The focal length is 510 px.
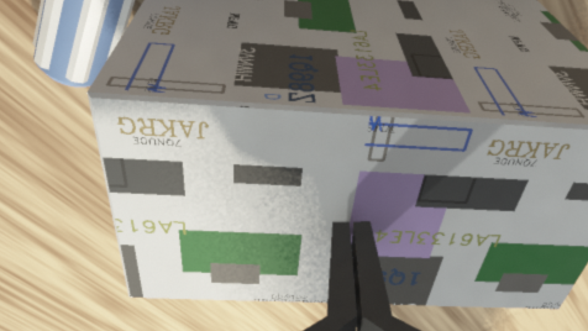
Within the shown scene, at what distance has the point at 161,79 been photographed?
0.362 ft

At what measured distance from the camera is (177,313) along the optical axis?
0.290m

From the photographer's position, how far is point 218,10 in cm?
14.3

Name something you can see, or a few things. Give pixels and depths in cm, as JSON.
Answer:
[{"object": "box", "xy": [360, 132], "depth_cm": 10.9}]

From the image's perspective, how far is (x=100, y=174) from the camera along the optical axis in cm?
22.9

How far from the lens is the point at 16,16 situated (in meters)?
0.185

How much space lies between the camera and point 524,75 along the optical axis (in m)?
0.126

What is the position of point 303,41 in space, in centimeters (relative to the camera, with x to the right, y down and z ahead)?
(0.2, -3.2, 13.1)

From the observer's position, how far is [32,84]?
20.1 cm

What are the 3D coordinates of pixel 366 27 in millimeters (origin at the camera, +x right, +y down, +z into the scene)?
(20, -38, 142)

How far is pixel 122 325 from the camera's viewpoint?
29.6 cm
